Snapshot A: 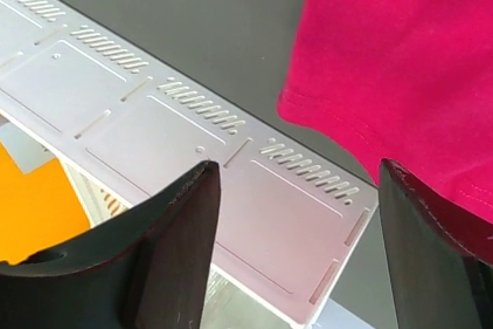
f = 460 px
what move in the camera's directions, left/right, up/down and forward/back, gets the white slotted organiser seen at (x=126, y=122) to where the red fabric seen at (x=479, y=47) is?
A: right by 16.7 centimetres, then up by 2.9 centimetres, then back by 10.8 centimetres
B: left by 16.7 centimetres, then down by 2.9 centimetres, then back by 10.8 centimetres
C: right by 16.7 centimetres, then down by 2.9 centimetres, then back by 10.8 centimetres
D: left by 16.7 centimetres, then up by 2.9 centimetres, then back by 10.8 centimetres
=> A
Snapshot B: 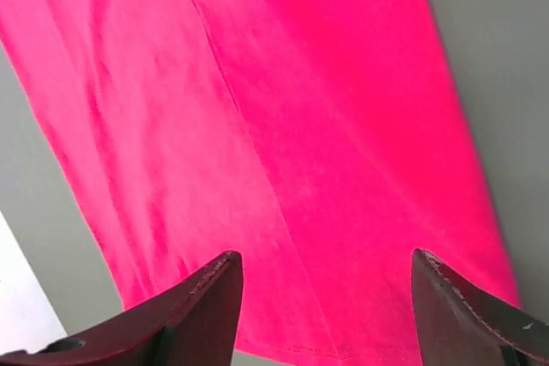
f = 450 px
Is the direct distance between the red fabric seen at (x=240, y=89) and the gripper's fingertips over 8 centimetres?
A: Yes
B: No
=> A
